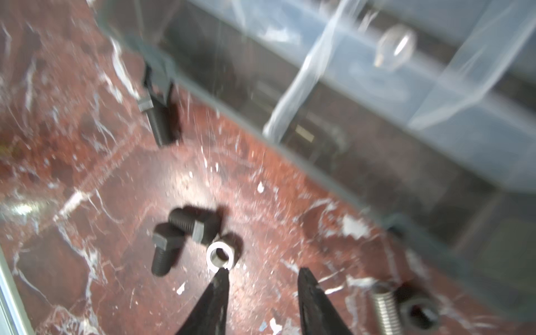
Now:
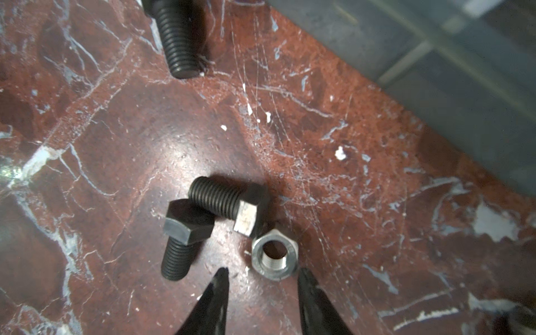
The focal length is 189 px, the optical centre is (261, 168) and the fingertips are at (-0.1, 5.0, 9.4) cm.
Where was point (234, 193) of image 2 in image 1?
[193, 216]
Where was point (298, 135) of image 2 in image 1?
[235, 177]
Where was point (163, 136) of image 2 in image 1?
[154, 181]
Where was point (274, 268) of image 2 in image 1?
[223, 267]
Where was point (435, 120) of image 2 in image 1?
[311, 165]
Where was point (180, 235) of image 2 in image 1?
[161, 245]
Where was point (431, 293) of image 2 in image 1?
[324, 277]
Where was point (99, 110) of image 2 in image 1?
[115, 167]
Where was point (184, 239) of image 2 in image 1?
[163, 247]
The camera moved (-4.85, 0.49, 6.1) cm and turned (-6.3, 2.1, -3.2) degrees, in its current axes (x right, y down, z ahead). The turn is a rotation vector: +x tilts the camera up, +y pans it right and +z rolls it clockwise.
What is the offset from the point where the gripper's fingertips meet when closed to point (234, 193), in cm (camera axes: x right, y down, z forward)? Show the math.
Match in image 1: (193, 216)
Lens distortion: small
Corrected for the turn = (193, 216) rotated by (6.3, -2.1, 3.2) degrees = (185, 191)
Shift in x = 185 − 234 = -49 px
Pixels from centre = 185 − 261 = -76 px
Depth = (focal length × move right − pixels from centre × move ahead) ÷ shift = (189 × (-4.85) − (-76) × 6.1) ÷ (-49) = (-916.65 − (-463.6)) ÷ (-49) = -453.05 ÷ (-49) = 9.2 cm
Right of the camera = (x − centre x) × depth ÷ focal length = (234 − 261) × 9.2 ÷ 189 = -1.3 cm
Down from the camera = (y − centre y) × depth ÷ focal length = (193 − 168) × 9.2 ÷ 189 = 1.2 cm
From the fingertips = (right, down, depth) − fingertips = (-1.3, 1.2, 9.2) − (-0.1, 5.0, 9.4) = (-1.2, -3.8, -0.2) cm
Would the fingertips close on that exact spot? no
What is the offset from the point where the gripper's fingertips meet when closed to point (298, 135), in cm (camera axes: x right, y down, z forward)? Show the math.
Match in image 1: (235, 177)
Lens distortion: small
Corrected for the turn = (235, 177) rotated by (6.3, -2.1, 3.2) degrees = (228, 155)
Shift in x = 228 − 298 = -70 px
Pixels from centre = 228 − 261 = -33 px
Depth = (focal length × move right − pixels from centre × move ahead) ÷ shift = (189 × (-4.85) − (-33) × 6.1) ÷ (-70) = (-916.65 − (-201.3)) ÷ (-70) = -715.35 ÷ (-70) = 10.2 cm
Right of the camera = (x − centre x) × depth ÷ focal length = (298 − 261) × 10.2 ÷ 189 = 2.0 cm
Down from the camera = (y − centre y) × depth ÷ focal length = (135 − 168) × 10.2 ÷ 189 = -1.8 cm
From the fingertips = (right, down, depth) − fingertips = (2.0, -1.8, 10.2) − (-0.1, 5.0, 9.4) = (2.1, -6.8, 0.8) cm
Would the fingertips close on that exact spot? no
